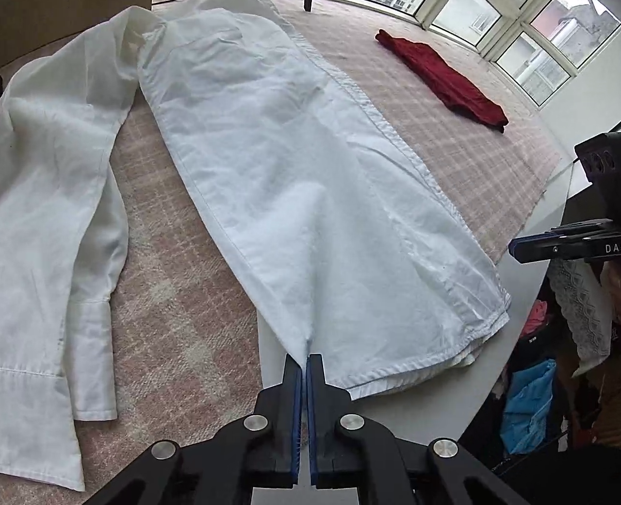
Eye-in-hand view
The depth of point <102, 414> is 10.3 cm.
Of point <485, 384> and point <69, 302>, the more distant from the viewpoint is point <485, 384>.
The direct distance between point <107, 378> and point <302, 76> works out to 28.0 cm.
